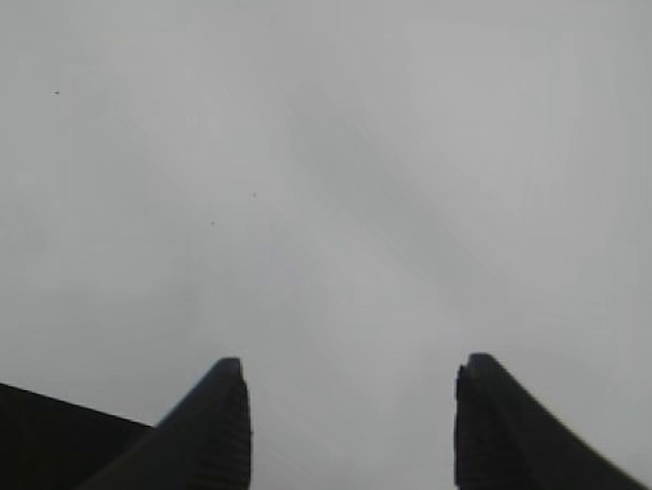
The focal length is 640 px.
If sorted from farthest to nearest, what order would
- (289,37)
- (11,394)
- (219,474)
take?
(11,394), (289,37), (219,474)

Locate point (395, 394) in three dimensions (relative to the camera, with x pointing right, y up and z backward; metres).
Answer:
(0.035, -0.075, -0.321)

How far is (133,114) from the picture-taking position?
0.975 ft

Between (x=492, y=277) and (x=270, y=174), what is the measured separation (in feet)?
0.39

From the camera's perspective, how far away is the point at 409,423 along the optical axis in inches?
12.73

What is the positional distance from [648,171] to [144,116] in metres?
0.24

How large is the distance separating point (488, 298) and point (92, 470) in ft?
0.70

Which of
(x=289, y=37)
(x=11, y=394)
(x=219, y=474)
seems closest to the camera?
(x=219, y=474)

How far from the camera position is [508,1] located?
291mm

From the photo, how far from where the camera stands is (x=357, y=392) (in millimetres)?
320

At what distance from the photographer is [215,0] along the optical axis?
290 mm

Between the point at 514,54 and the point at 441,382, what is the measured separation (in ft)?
0.53

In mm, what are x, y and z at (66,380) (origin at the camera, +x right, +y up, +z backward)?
(-124, -65, -318)

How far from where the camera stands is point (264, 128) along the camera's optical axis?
29.9 cm

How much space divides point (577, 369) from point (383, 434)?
0.337 feet

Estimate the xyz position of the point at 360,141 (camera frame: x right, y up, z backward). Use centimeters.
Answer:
(1.6, 4.9, -30.0)

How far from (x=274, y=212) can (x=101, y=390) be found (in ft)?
0.40

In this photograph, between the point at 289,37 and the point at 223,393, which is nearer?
the point at 223,393

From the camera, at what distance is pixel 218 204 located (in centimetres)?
30.4

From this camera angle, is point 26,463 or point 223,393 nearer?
point 223,393

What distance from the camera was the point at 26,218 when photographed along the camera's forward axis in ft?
1.00

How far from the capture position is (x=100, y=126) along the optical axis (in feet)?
0.98
